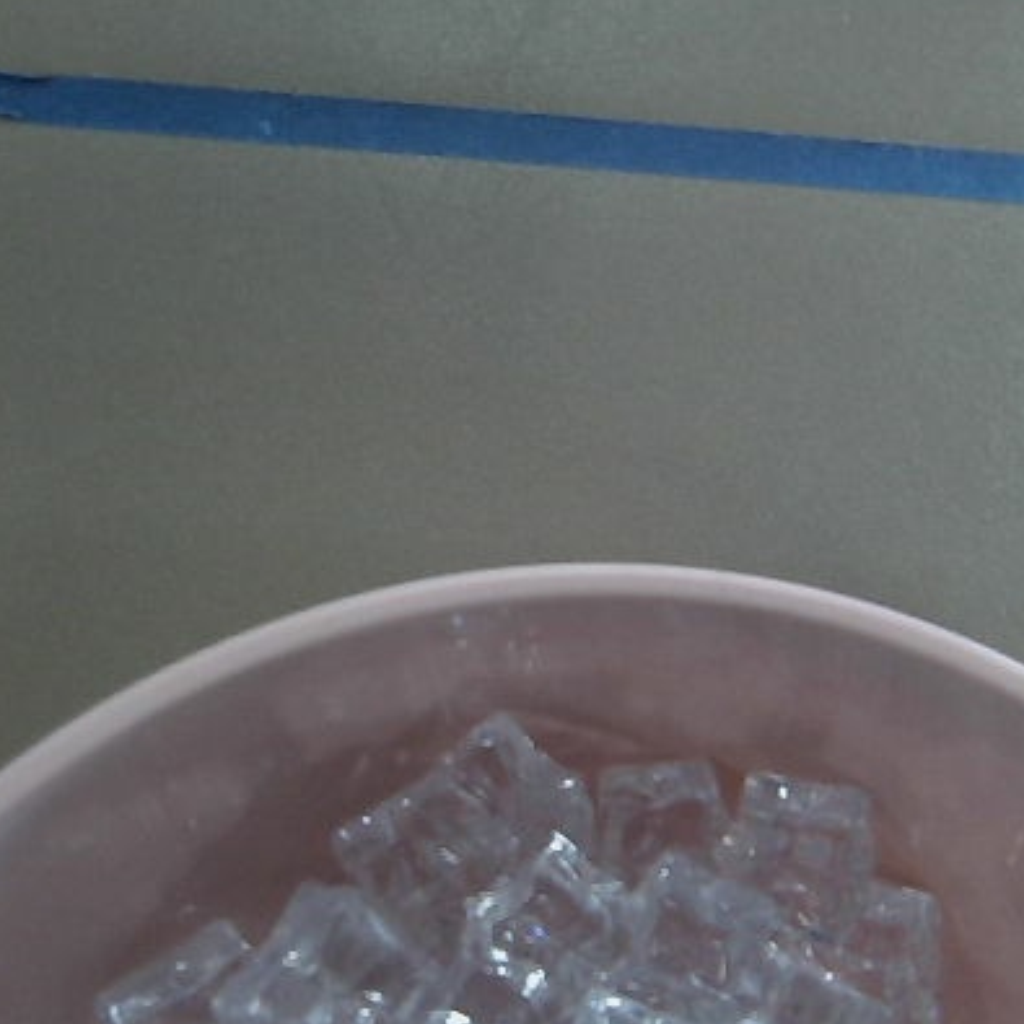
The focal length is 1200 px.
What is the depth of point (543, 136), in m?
0.234
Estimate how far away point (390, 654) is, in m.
0.136
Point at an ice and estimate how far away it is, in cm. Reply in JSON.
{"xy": [659, 810], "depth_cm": 18.2}
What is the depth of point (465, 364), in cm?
23.0
